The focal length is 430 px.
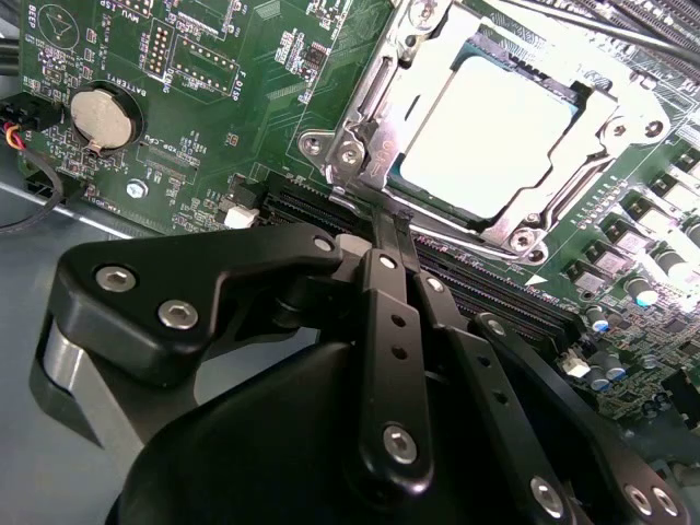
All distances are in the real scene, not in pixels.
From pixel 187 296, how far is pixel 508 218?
114mm

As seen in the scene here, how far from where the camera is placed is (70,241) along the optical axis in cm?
15.4

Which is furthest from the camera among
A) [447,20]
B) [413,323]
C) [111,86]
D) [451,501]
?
[111,86]

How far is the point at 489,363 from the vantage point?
0.304 ft

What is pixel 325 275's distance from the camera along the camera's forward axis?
0.108 metres

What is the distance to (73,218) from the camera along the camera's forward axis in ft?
0.532

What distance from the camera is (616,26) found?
11.9 centimetres

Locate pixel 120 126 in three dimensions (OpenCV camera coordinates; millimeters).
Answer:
(-75, -44, 142)

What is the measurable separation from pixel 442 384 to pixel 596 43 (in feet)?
0.348

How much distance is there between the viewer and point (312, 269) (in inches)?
4.14

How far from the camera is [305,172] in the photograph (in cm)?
15.3

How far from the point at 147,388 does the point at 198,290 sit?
0.019 metres

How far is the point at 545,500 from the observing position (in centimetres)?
6.4

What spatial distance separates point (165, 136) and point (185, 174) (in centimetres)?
1.5

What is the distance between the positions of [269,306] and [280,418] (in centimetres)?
4.2

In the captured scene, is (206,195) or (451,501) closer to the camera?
(451,501)

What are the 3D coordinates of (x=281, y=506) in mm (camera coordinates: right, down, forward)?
(-9, 32, 56)

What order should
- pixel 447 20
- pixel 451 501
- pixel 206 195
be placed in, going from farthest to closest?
pixel 206 195 > pixel 447 20 > pixel 451 501

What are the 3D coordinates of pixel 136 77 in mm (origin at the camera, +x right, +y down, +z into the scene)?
(-69, -59, 139)

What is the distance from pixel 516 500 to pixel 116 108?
151mm

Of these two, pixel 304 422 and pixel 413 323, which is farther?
pixel 413 323

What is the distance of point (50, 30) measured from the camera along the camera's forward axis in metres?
0.132
